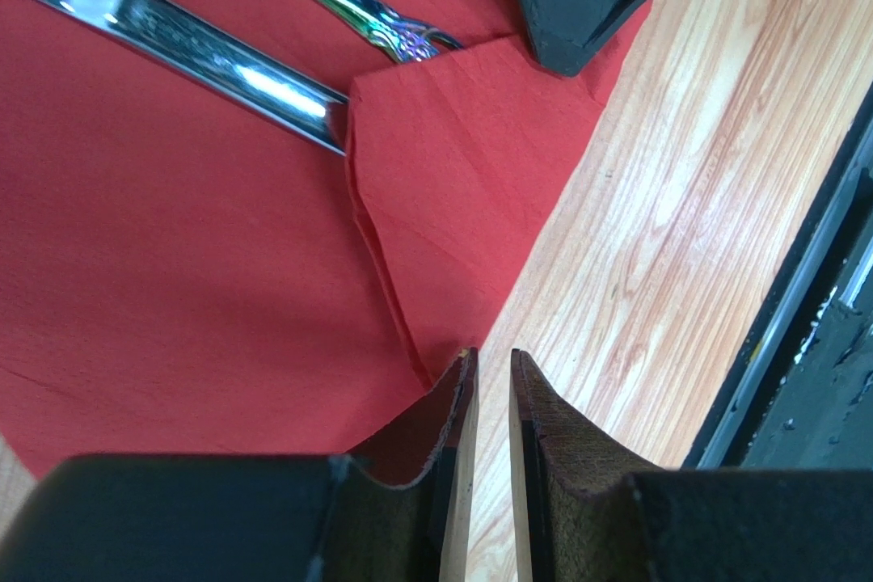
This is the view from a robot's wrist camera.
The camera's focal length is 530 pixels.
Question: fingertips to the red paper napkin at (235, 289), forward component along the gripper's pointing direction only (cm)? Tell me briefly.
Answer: Approximately 0.5 centimetres.

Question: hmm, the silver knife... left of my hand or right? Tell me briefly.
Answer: Left, as far as I can tell.

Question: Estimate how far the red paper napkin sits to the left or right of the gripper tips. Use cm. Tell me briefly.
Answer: Best guess: 6.6 centimetres to the left.

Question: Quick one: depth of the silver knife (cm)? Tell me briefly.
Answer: 10.9 centimetres from the camera.

